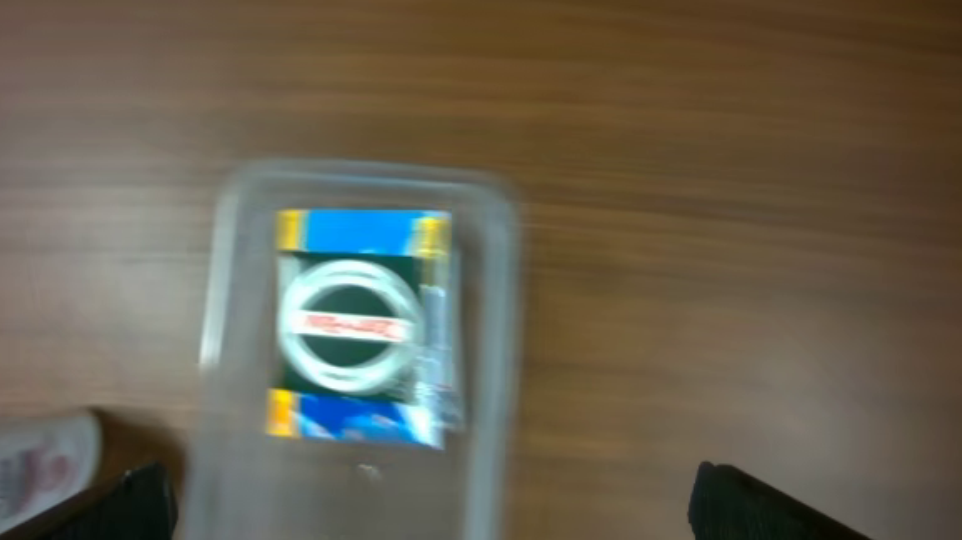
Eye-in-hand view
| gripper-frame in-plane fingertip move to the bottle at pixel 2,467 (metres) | 0.216 left and 0.116 down |
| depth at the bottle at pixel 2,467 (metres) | 0.260 |
